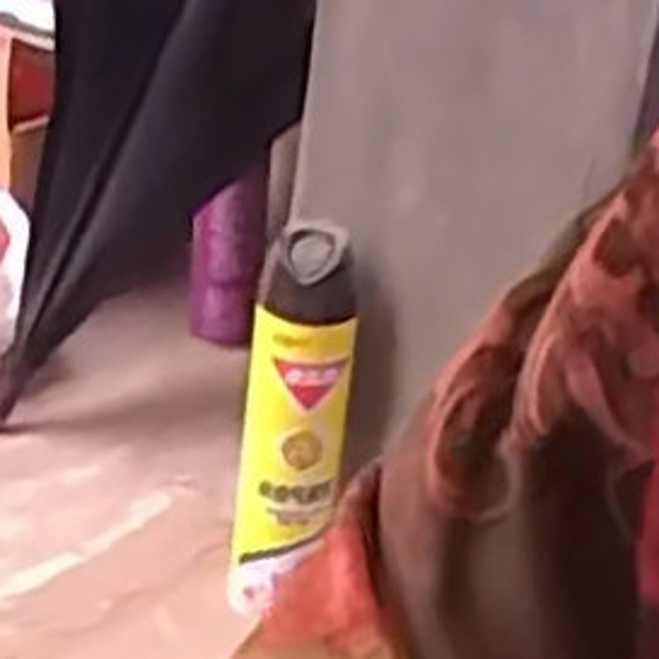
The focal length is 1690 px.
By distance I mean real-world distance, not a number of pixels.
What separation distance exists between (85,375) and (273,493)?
1.172ft

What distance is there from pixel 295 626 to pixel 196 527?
89.2cm

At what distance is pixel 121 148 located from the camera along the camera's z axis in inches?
48.72

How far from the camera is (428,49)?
0.991m

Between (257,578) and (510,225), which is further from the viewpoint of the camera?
(257,578)

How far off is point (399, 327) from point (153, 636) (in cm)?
27.4

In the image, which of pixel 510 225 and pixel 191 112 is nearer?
pixel 510 225

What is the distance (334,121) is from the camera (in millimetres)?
1043

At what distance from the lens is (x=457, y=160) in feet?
3.328

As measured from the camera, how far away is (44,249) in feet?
4.198

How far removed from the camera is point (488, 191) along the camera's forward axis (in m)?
1.013

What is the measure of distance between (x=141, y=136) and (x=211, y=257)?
212mm

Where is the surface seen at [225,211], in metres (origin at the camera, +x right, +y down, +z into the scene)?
(-0.086, -0.098, 1.400)

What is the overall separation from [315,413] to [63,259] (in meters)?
0.292

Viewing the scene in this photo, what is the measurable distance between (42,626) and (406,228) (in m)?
0.365

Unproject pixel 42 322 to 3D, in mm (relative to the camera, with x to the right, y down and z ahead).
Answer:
(-221, -5, 1293)

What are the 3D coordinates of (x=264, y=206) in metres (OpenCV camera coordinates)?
(-0.055, -0.104, 1.434)

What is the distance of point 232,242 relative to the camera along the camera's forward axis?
1.428m

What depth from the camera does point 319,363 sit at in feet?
3.501

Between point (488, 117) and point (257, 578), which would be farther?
point (257, 578)

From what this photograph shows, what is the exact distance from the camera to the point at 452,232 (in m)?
1.034
